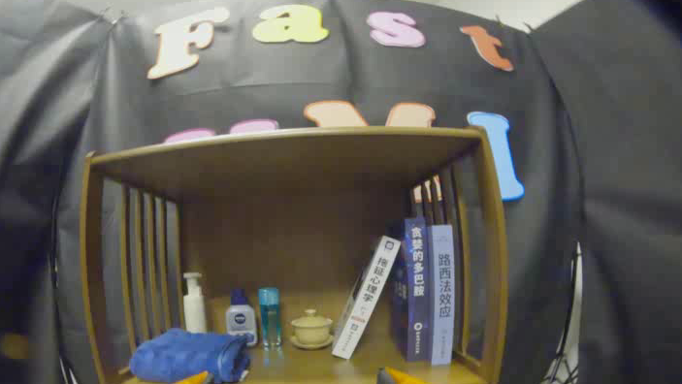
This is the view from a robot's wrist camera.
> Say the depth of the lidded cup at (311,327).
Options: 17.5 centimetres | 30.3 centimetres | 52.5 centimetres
52.5 centimetres
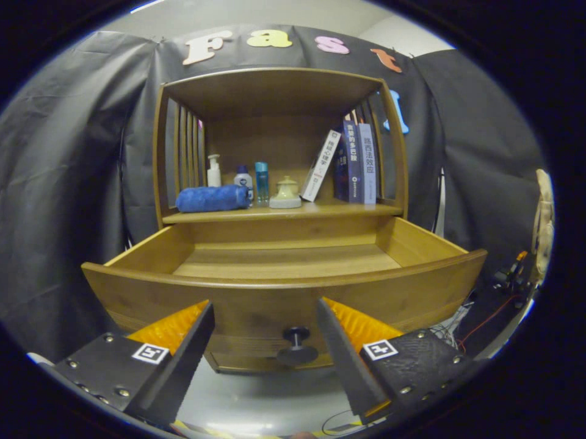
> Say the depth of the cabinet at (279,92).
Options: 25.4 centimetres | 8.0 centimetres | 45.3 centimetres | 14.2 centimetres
45.3 centimetres
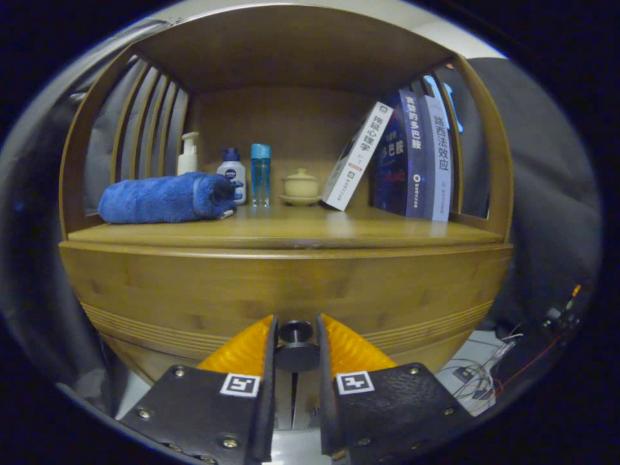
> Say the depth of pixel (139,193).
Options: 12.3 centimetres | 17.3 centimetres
17.3 centimetres
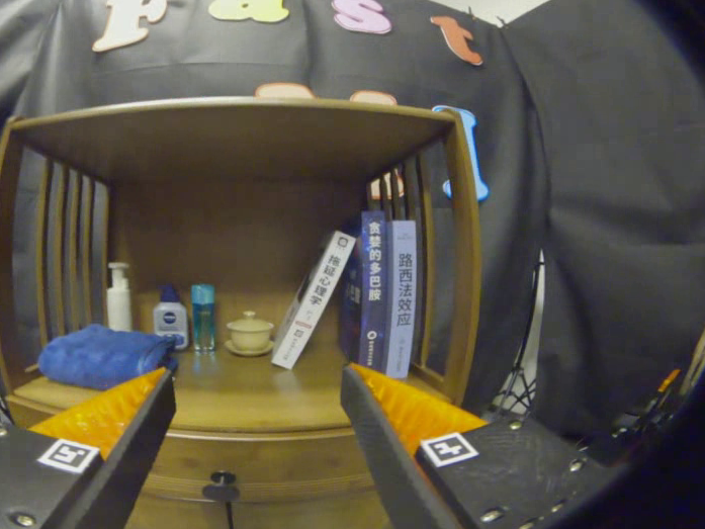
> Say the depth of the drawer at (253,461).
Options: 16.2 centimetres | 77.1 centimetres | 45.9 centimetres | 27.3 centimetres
27.3 centimetres
